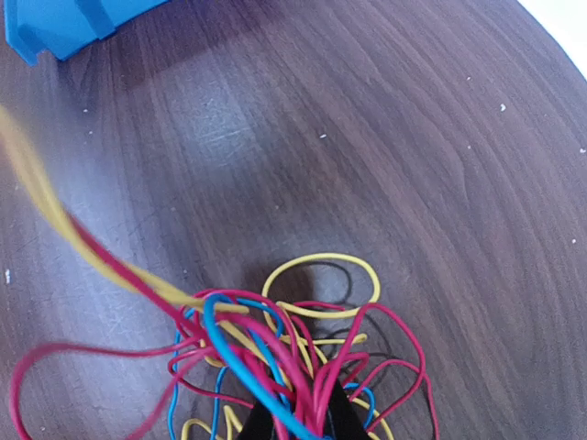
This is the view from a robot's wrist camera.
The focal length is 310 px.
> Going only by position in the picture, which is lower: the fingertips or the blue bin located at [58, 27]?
The fingertips.
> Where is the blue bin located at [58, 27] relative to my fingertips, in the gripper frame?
Left by 18.3 centimetres, up by 15.7 centimetres and forward by 13.7 centimetres.
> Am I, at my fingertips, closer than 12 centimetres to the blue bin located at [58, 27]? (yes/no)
No.
